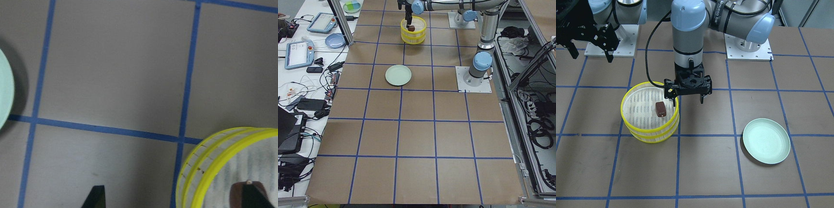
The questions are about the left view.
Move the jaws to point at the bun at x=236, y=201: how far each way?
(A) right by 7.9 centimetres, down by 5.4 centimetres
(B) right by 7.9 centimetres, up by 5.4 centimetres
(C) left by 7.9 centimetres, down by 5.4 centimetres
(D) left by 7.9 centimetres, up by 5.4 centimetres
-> A
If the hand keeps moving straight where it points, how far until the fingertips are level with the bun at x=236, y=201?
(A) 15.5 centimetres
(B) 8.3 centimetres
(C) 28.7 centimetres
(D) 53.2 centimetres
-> B
